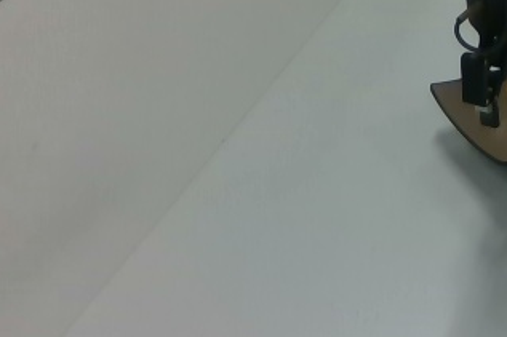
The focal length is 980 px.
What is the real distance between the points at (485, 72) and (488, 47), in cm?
3.1
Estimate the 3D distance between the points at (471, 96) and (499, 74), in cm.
4.0
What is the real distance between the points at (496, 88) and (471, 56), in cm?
5.6
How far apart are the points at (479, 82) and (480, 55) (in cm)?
2.9
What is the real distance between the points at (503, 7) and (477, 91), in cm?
10.2
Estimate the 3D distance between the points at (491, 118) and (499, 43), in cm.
8.9
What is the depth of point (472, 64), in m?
1.032
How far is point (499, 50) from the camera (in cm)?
104.9
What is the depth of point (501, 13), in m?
1.013
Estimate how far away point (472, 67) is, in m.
1.034
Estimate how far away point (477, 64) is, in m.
1.028
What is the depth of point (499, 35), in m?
1.041
